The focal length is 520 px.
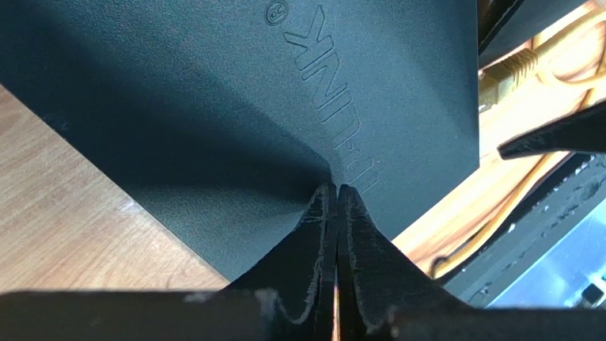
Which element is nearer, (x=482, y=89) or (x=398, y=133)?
(x=398, y=133)

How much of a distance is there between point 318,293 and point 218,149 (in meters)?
0.054

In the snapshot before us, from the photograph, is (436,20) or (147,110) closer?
(147,110)

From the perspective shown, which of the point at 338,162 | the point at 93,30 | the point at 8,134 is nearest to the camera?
the point at 93,30

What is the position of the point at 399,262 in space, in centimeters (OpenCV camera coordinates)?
(1.7, 1.6, 9.2)

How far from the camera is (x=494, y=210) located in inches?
12.99

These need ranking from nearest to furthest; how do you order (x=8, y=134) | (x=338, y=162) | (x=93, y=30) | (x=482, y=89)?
1. (x=93, y=30)
2. (x=8, y=134)
3. (x=338, y=162)
4. (x=482, y=89)

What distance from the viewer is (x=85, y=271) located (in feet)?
0.509

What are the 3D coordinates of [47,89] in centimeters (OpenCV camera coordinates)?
(-4.5, -1.4, 9.2)

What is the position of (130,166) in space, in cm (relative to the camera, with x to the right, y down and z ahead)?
(-3.6, -0.1, 11.2)

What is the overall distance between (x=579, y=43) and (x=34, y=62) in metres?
0.249

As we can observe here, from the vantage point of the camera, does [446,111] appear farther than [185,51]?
Yes

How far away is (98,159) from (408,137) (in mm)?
94

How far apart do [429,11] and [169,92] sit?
0.228 ft

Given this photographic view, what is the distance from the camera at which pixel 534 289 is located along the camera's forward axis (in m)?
0.548

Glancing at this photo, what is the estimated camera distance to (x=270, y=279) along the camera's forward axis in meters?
0.084

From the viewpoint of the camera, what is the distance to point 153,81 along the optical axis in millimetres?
102

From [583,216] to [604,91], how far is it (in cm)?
19.8

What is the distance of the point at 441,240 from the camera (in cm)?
30.8

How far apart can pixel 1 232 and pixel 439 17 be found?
0.123 meters

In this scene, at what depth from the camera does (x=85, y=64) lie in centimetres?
9.3

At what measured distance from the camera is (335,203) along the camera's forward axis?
0.426 feet

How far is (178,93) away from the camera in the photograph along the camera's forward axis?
0.349ft
